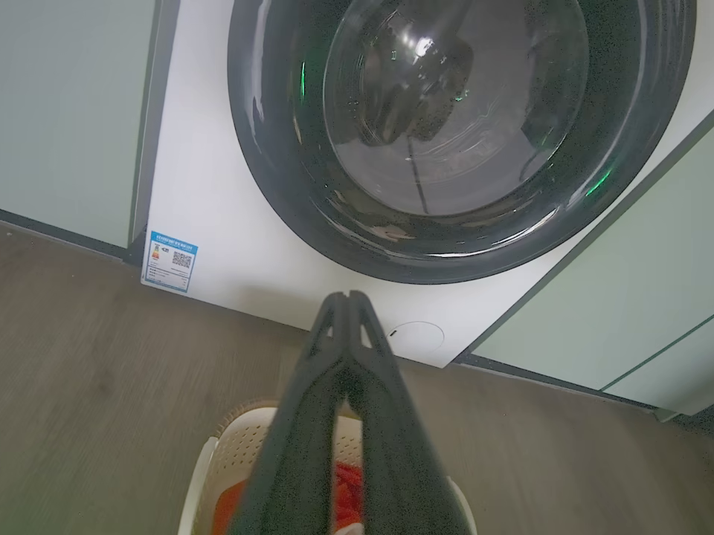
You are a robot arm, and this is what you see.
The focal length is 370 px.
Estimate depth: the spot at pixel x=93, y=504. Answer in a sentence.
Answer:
The spot at pixel x=93, y=504 sits 15.6 inches from the camera.
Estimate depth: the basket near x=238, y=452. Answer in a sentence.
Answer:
The basket near x=238, y=452 sits 16.3 inches from the camera.
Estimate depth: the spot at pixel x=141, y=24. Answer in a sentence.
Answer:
The spot at pixel x=141, y=24 sits 14.1 inches from the camera.
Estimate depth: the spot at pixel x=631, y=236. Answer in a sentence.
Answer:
The spot at pixel x=631, y=236 sits 22.7 inches from the camera.
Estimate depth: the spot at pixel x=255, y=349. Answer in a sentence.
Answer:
The spot at pixel x=255, y=349 sits 24.9 inches from the camera.
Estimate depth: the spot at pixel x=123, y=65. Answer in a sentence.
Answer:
The spot at pixel x=123, y=65 sits 15.1 inches from the camera.
